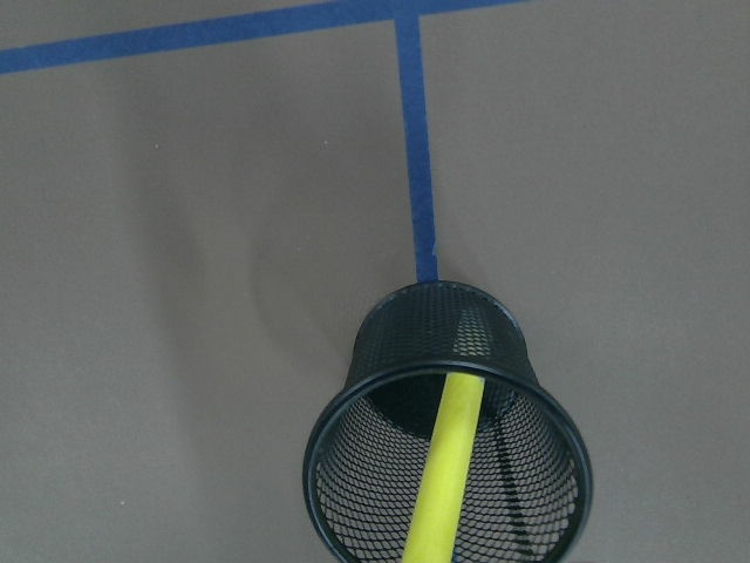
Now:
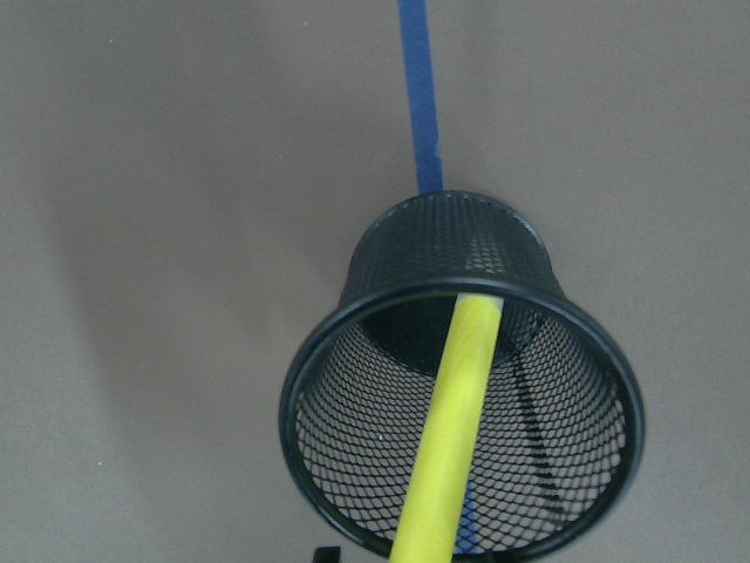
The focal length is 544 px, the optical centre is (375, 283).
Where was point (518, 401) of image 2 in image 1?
[498, 461]
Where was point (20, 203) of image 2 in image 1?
[66, 275]
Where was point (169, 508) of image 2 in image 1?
[183, 544]
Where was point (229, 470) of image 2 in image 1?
[240, 513]
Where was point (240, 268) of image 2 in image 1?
[259, 339]
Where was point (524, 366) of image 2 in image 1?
[503, 431]
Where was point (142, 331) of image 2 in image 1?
[169, 389]
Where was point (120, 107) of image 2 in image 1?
[161, 200]
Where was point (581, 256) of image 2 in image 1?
[555, 342]
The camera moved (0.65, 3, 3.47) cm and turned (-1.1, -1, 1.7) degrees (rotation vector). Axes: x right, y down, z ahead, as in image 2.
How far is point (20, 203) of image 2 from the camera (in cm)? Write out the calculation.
In image 1: (66, 275)
Lens distortion: small
Without the rotation = (66, 275) rotated by (1.1, 1, -1.7) degrees = (78, 274)
Parallax in y = 274 - 203 = 71 px
Pixels from centre = 274 - 283 = -9 px
Depth = (focal length * move down - pixels from centre * move ahead) / parallax = (544 * 3 - (-9) * 3.47) / 71 = (1632 - (-31.23)) / 71 = 1663.23 / 71 = 23.4 cm
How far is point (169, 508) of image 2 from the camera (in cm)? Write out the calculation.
In image 1: (183, 544)
Lens distortion: small
Without the rotation = (183, 544) rotated by (1.1, 1, -1.7) degrees = (203, 535)
Parallax in x = 203 - 169 = 34 px
Pixels from centre = 203 - 375 = -172 px
Depth = (focal length * move right - pixels from centre * move ahead) / parallax = (544 * 0.65 - (-172) * 3.47) / 34 = (353.6 - (-596.84)) / 34 = 950.44 / 34 = 28.0 cm
